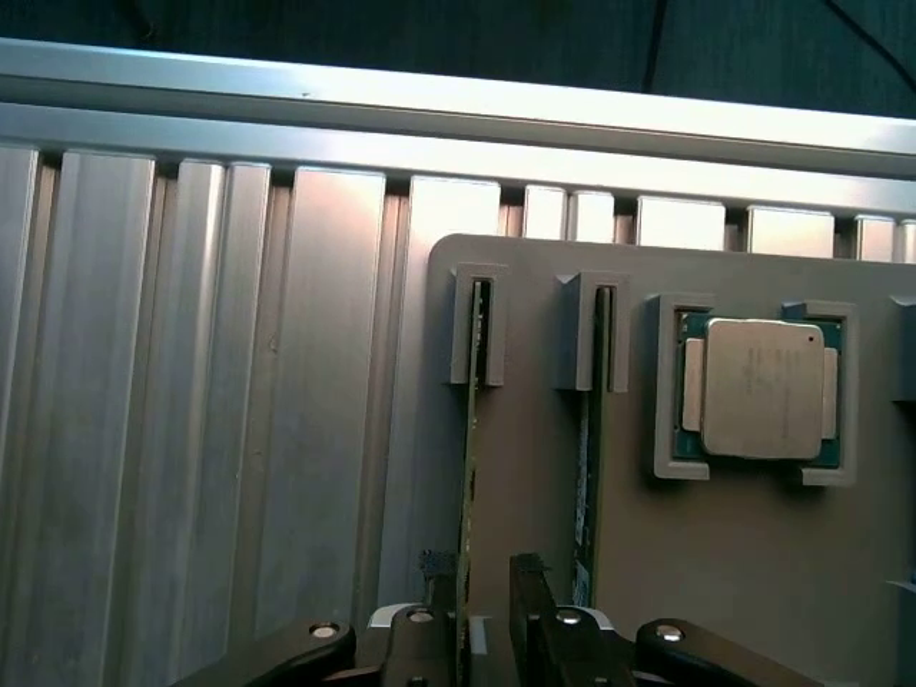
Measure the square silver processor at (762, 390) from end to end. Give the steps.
Physical size ≈ 4.2 cm
Edges: (760, 459), (766, 321)
Size in pixels = √((766 - 760)² + (459 - 321)²) = 138 px
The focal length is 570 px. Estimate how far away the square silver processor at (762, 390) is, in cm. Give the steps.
Depth = focal length · physical size / size in pixels = 570 · 4.2 / 138 = 17.3 cm
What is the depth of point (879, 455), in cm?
18.8
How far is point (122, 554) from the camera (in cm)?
18.6
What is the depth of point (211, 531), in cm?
18.7
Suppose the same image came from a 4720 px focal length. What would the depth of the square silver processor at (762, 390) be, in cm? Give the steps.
Depth = focal length · physical size / size in pixels = 4720 · 4.2 / 138 = 143.7 cm
